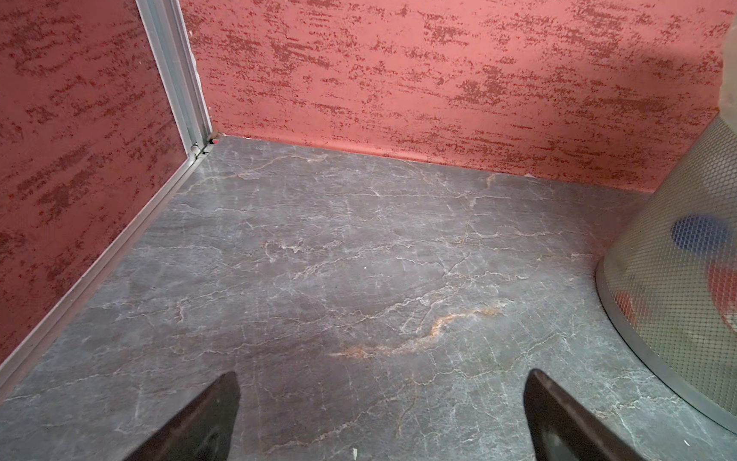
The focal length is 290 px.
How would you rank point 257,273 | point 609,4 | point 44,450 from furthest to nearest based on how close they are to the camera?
point 609,4 → point 257,273 → point 44,450

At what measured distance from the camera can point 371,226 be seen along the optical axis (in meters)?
0.354

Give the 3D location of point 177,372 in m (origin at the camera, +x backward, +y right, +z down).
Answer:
(-0.225, -0.142, 0.099)

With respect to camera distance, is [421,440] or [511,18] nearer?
[421,440]

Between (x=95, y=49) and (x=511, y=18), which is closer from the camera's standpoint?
(x=95, y=49)

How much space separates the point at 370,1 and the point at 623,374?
0.461m

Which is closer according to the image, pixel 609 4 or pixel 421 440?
pixel 421 440

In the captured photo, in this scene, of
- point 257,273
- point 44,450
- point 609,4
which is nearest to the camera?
point 44,450

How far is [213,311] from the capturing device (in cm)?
25.9

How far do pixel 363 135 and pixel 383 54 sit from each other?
11.8 cm

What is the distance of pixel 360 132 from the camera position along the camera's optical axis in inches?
18.50

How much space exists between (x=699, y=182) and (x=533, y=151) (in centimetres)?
26.7

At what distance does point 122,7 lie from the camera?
0.329 metres

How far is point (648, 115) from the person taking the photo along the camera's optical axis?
1.370ft

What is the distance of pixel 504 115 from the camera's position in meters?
0.434

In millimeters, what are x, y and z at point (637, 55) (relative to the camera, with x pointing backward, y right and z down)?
(-367, 362, -221)

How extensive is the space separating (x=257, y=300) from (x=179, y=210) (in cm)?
15.5

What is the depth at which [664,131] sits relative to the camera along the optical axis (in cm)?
43.2

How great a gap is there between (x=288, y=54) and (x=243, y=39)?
0.061m

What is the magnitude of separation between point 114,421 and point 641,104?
0.679 meters

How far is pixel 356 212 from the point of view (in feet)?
1.203

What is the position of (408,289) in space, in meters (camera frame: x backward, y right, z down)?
(-0.295, 0.041, 0.056)

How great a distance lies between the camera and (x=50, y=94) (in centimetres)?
27.0
